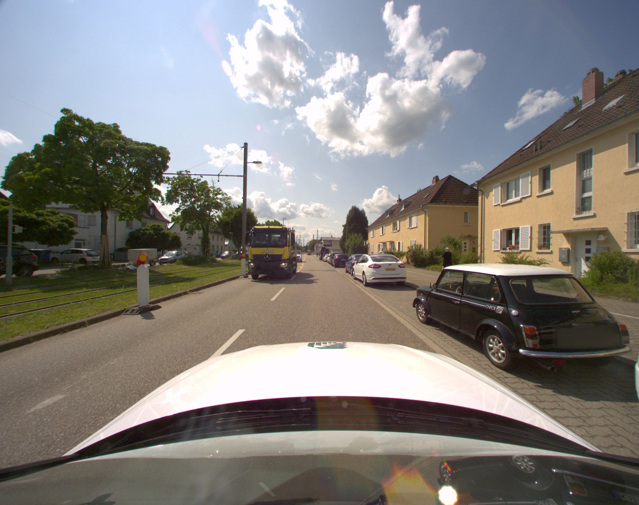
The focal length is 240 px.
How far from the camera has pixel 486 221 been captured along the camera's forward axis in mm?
16449

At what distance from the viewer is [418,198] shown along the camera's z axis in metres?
30.5

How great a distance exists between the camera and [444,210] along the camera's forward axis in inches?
951

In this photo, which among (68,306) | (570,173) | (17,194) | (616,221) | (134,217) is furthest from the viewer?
(134,217)

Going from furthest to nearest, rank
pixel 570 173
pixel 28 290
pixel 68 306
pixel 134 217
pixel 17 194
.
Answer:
pixel 134 217 → pixel 17 194 → pixel 570 173 → pixel 28 290 → pixel 68 306

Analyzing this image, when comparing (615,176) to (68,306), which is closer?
(68,306)

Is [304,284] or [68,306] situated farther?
[304,284]

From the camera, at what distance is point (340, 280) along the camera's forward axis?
521 inches

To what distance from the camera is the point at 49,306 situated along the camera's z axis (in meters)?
7.26

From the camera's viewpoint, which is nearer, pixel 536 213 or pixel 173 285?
pixel 173 285

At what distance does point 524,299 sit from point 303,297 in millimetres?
6189

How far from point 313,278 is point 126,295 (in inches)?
351

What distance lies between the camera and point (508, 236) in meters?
14.8

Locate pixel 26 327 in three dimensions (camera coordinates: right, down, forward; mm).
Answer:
(-6230, 1570, 5003)

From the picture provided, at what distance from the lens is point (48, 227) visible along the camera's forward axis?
19.5 m

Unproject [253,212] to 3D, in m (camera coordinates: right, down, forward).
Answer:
(-15.79, -8.39, 53.42)

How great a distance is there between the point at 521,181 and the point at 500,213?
220 centimetres

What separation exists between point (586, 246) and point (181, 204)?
37426mm

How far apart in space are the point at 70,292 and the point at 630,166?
22171 mm

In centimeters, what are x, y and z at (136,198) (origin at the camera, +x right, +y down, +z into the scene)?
(-1639, -452, 2091)

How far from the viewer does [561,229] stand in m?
10.6

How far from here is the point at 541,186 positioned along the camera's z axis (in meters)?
12.4

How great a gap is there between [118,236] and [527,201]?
142ft
